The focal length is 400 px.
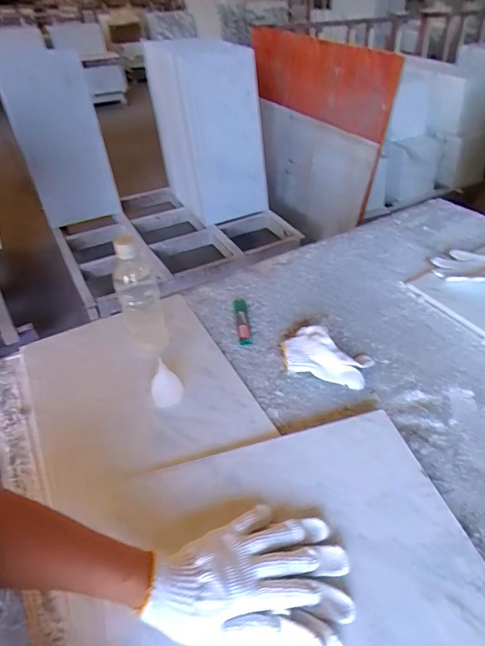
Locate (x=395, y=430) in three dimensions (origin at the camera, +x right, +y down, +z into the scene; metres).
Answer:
(0.212, 0.149, 0.560)

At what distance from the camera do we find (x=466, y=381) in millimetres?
648

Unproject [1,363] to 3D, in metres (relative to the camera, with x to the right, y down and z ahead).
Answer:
(-0.422, 0.071, 0.710)

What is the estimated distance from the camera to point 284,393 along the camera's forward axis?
63.9 cm

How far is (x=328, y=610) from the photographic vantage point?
40.3cm

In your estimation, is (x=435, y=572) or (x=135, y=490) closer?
(x=435, y=572)

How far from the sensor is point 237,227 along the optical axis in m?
2.418

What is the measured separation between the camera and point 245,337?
2.396 feet

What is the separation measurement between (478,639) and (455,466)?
20.3 cm

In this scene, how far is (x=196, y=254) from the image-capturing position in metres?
2.327

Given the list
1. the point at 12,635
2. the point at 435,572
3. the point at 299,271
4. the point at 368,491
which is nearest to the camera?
the point at 435,572

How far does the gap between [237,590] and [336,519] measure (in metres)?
0.146

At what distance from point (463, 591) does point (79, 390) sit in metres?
0.575

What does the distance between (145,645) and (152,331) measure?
441mm

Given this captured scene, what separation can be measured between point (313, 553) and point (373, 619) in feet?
0.260

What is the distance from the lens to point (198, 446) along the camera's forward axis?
56.6cm

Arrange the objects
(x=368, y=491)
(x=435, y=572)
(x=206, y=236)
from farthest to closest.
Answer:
1. (x=206, y=236)
2. (x=368, y=491)
3. (x=435, y=572)

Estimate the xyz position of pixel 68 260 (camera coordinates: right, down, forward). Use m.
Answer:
(-0.965, -0.348, 2.241)

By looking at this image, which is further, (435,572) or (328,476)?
(328,476)

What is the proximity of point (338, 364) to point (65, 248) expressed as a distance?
2132 mm

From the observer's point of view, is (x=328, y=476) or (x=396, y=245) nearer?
(x=328, y=476)

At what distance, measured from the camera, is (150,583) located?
1.216 feet

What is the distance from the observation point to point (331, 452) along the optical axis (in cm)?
53.4
